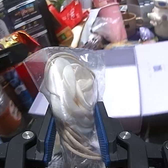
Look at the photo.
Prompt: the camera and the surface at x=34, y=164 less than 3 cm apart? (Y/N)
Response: N.

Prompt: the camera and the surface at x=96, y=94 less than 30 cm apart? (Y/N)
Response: Y.

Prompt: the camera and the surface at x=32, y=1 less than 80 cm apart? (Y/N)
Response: Y.

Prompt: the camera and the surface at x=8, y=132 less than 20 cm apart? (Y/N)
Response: N.

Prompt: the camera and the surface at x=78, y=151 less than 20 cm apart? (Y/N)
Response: Y.

